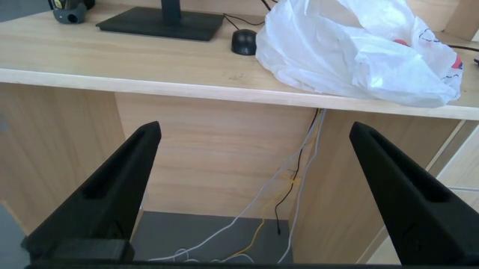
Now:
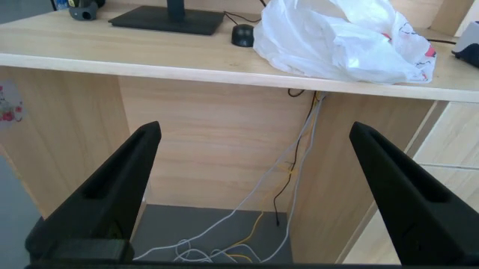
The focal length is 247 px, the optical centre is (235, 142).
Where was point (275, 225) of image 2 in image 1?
[277, 233]
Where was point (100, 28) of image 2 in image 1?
[88, 32]
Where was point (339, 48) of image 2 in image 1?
[361, 66]
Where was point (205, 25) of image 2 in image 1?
[202, 30]
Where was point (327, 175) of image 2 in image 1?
[332, 188]
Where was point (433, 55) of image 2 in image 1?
[460, 67]
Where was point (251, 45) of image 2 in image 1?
[253, 54]
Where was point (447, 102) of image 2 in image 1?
[476, 122]
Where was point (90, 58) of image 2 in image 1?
[69, 71]
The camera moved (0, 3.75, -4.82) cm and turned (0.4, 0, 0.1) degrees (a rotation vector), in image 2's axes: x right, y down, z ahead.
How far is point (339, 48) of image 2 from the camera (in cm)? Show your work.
In image 1: (361, 66)
Lens distortion: small
Corrected for the turn = (361, 66) rotated by (-0.4, 0, -0.1) degrees = (361, 68)
Shift in x = 361 - 339 = 22 px
Pixels from centre = 361 - 235 = 126 px
Depth = (focal length × move right - pixels from centre × move ahead) / shift = (247 × 0 - 126 × (-4.82)) / 22 = (0 - (-607.32)) / 22 = 607.32 / 22 = 27.6 cm
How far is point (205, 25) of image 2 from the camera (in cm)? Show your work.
In image 1: (202, 30)
Lens distortion: small
Corrected for the turn = (202, 30) rotated by (-0.4, 0, -0.1) degrees = (202, 32)
Shift in y = 32 - 25 = 7 px, too small to triangulate
Estimated depth ≈ 58.2 cm
